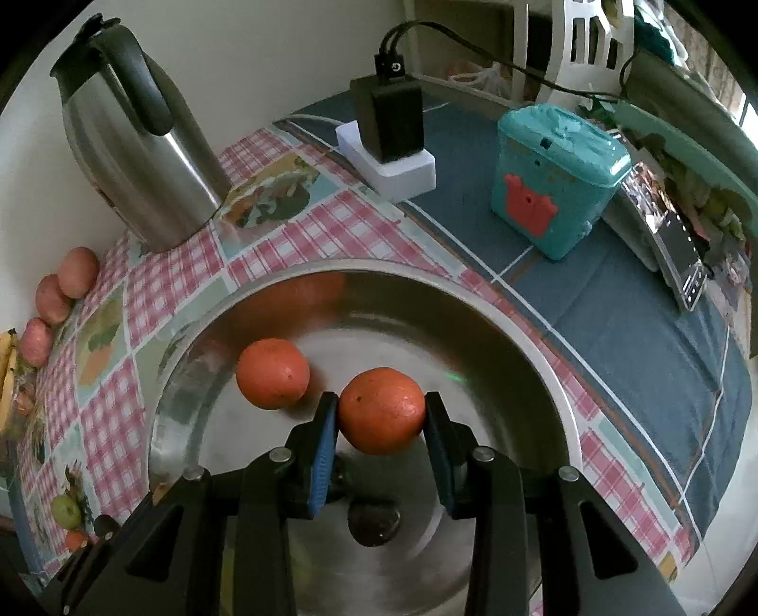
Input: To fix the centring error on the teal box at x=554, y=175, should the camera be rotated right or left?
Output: Right
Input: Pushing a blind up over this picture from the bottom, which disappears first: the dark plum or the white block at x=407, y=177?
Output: The dark plum
